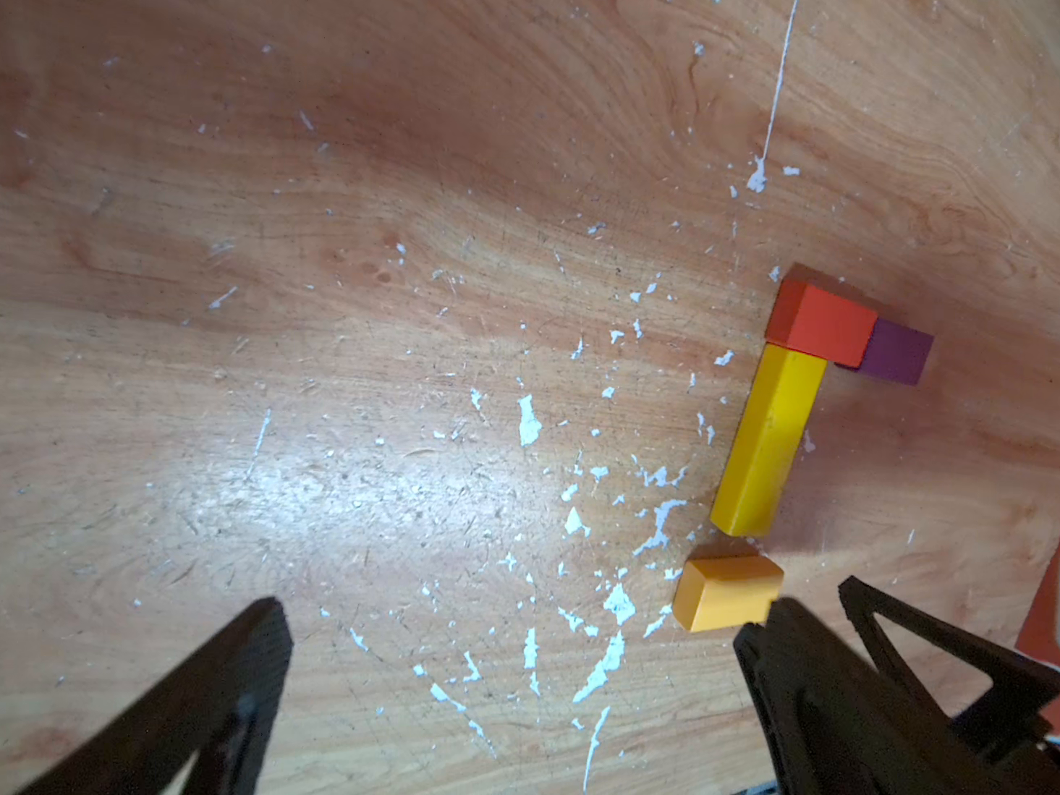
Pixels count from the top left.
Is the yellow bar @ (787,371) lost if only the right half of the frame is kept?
No.
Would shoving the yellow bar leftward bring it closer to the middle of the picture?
Yes.
